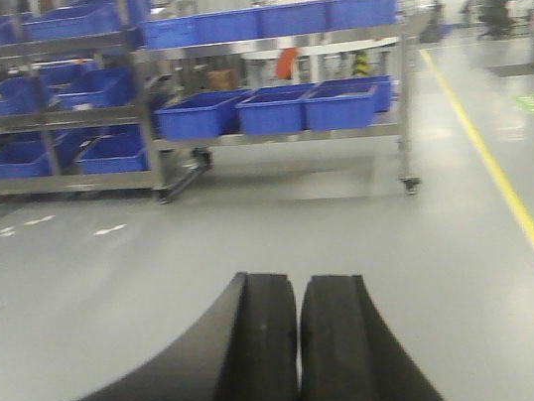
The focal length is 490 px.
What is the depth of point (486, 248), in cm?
197.1
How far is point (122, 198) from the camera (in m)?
3.140
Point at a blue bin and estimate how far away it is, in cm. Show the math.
Position in the image: (374, 8)
Edge pixels: (328, 14), (397, 6)
Size in the image = √((397 − 328)² + (14 − 6)²) = 69 px
Real size ≈ 33.6 cm
Distance from the camera = focal length × real size / size in the image = 490 × 33.6 / 69 = 238.6 cm
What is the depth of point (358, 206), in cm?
251.7
